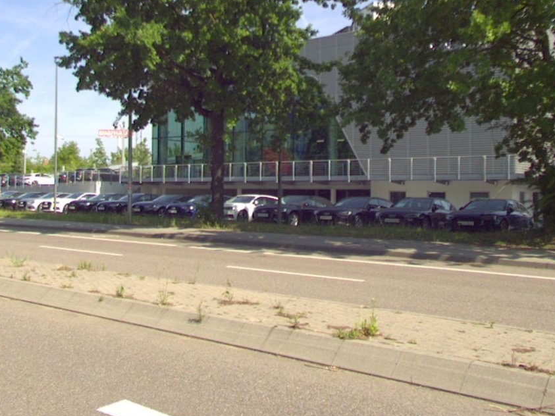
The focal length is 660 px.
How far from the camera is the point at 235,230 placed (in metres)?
22.6

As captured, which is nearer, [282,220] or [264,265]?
[264,265]

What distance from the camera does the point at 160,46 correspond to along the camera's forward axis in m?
19.4

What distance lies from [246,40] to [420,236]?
28.5 feet

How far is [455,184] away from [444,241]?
2109cm

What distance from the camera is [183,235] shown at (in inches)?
833

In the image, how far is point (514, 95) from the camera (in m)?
16.0

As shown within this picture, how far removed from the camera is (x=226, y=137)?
2184 cm

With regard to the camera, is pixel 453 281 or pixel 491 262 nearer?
pixel 453 281

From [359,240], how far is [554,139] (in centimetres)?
703

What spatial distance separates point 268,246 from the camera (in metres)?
18.3

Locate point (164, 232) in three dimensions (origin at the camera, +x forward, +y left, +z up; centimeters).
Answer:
(2245, 391, -83)

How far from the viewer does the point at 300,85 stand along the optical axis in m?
20.8

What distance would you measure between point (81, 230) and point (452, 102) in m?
13.6

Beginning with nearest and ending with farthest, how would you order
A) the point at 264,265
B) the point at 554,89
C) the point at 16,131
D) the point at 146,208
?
1. the point at 264,265
2. the point at 554,89
3. the point at 146,208
4. the point at 16,131

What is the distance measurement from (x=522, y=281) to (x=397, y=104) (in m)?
6.64

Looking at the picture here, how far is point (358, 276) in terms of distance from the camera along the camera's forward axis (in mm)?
11389

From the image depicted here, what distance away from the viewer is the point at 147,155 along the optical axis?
7262cm

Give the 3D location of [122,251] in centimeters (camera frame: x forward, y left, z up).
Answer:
(1601, 381, -104)

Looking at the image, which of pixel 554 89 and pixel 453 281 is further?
pixel 554 89

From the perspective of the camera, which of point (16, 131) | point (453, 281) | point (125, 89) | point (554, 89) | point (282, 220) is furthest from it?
point (16, 131)

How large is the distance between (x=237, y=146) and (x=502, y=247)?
1095 centimetres

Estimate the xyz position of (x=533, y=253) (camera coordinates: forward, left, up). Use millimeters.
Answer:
(15856, -5906, -986)
